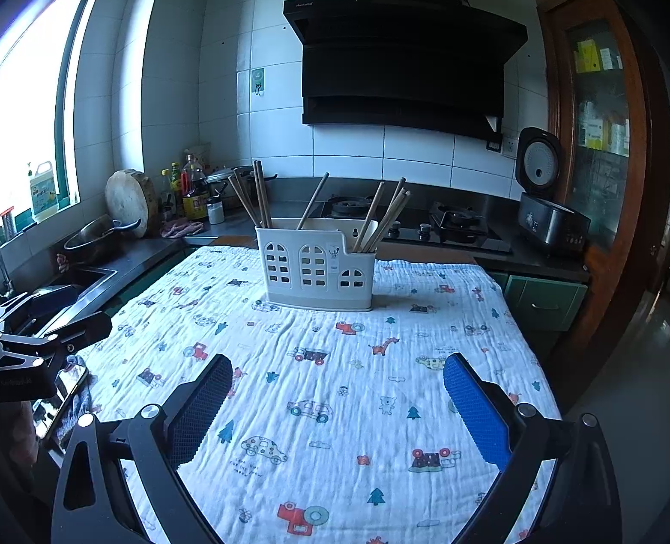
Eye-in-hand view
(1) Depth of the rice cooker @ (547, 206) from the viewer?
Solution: 71.5 cm
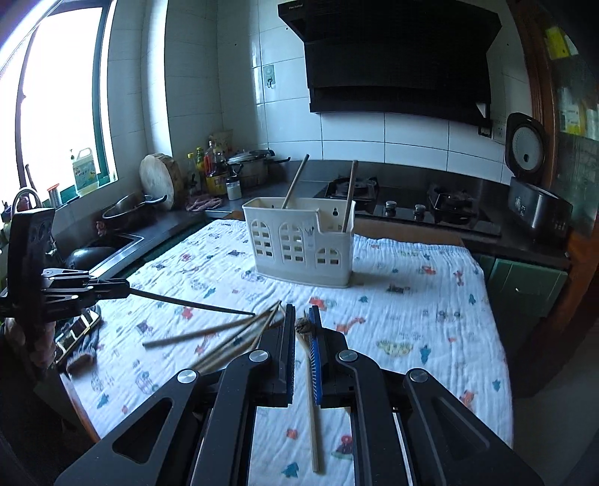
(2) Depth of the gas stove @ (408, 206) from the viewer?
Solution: 81.7 cm
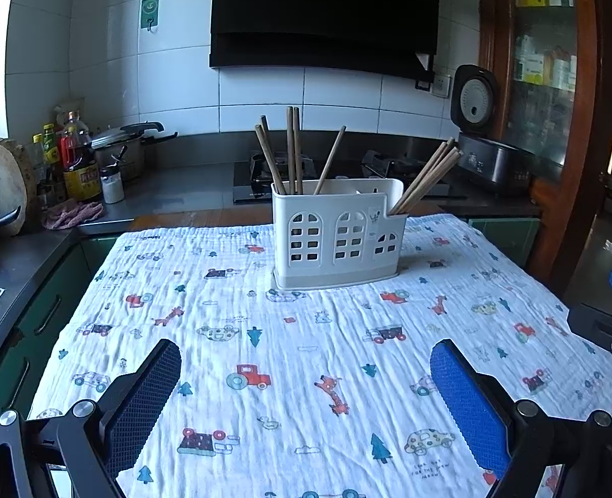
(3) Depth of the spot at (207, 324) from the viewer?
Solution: 37.2 cm
